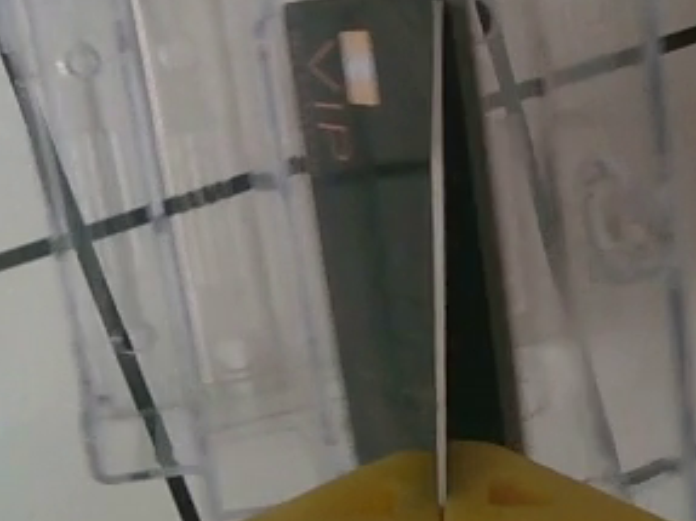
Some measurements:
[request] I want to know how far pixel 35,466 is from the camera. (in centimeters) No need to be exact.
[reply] 23 cm
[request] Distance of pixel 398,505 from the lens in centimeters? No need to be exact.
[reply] 8 cm
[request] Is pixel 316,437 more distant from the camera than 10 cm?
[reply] yes
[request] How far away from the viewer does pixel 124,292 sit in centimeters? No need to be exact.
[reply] 22 cm
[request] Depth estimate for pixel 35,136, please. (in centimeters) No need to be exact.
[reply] 21 cm
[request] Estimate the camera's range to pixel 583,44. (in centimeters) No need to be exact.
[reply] 21 cm
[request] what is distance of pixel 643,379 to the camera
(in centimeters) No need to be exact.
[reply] 23 cm
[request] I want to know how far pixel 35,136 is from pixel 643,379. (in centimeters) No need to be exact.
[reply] 15 cm
